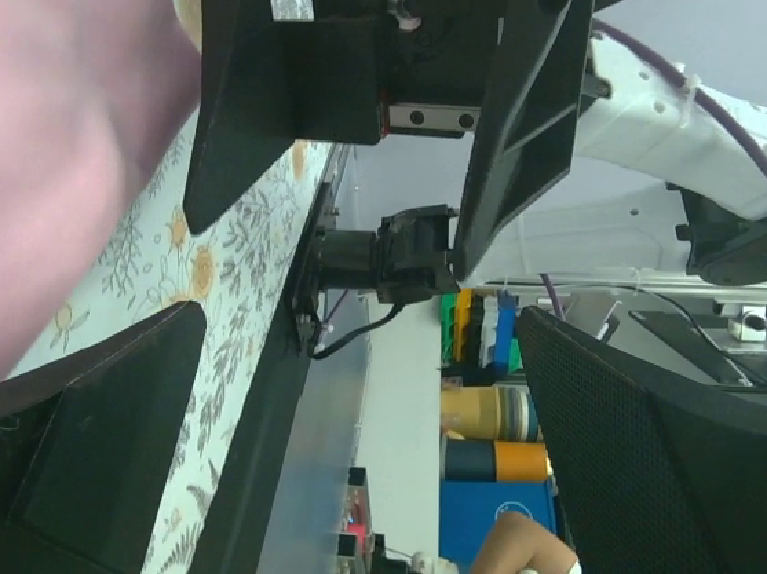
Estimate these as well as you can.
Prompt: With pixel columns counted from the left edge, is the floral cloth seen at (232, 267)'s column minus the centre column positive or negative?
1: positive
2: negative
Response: 2

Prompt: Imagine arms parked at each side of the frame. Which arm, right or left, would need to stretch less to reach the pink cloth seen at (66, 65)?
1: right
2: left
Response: 2

